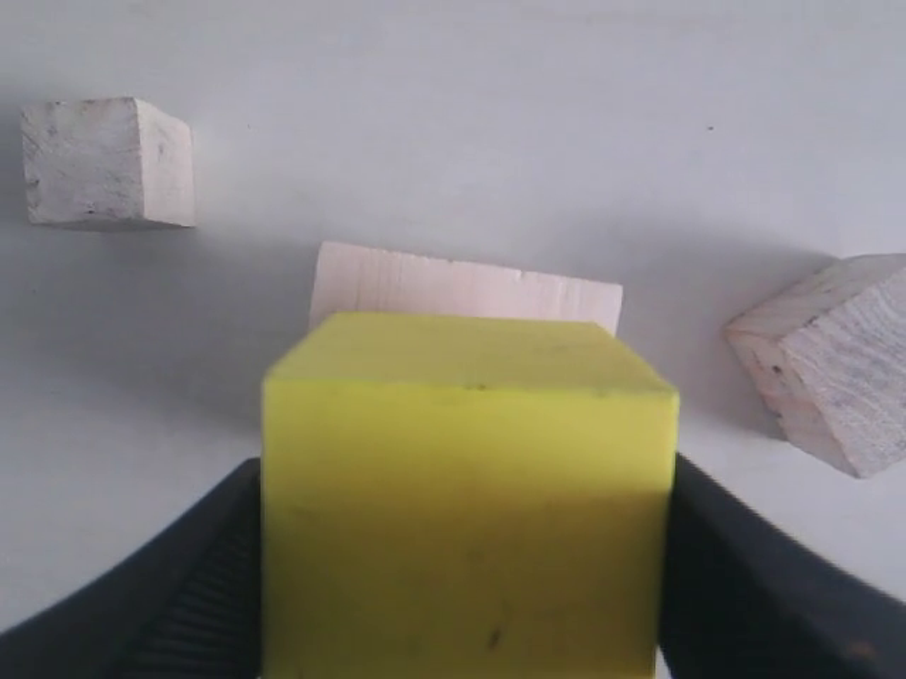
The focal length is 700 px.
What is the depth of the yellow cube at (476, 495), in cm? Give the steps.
Actual size ≈ 5.5 cm
Edges: (262, 495), (668, 495)
Apparent size = 668 - 262 = 406 px
Depth = focal length · actual size / apparent size = 700 · 5.5 / 406 = 9.5 cm
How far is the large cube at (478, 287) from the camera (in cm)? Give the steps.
Actual size ≈ 7.9 cm
Edges: (313, 284), (622, 290)
Apparent size = √((622 - 313)² + (290 - 284)²) = 309 px
Depth = focal length · actual size / apparent size = 700 · 7.9 / 309 = 17.9 cm
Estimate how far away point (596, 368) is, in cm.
10.6
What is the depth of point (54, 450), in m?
0.28
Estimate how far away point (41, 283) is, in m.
0.27
